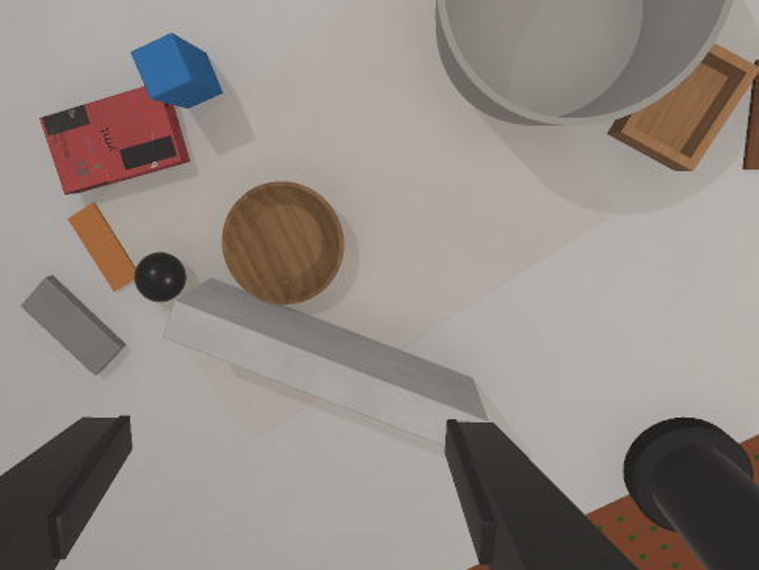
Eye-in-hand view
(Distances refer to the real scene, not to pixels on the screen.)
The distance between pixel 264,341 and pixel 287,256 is 93 mm.
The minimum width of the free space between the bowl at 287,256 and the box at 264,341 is 4 mm.
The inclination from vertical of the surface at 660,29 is 4 deg.
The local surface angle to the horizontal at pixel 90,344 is 0 deg.
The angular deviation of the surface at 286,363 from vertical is 90 deg.
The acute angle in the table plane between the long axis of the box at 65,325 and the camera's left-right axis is 45 deg.
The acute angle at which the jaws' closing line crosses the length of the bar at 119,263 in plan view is 59 deg.
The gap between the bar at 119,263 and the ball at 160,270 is 10 mm.
